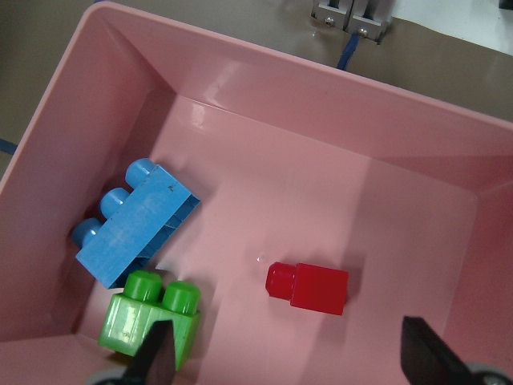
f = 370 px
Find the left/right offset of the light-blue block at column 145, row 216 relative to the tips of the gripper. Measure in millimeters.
About 99 millimeters left, I think.
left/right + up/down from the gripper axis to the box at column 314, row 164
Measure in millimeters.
Go 36 millimeters right and 68 millimeters up.
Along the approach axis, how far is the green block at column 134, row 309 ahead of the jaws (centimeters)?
I'd say 11.1 centimeters.
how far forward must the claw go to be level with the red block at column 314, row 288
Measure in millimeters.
105 millimeters forward.
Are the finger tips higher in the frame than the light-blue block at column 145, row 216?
No.
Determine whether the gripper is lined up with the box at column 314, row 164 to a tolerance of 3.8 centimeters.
No.
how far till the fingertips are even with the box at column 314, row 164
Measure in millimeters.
164 millimeters in the pointing direction.
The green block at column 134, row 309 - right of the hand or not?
No.
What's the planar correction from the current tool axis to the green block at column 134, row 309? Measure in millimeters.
Shift 104 millimeters left and 38 millimeters down.
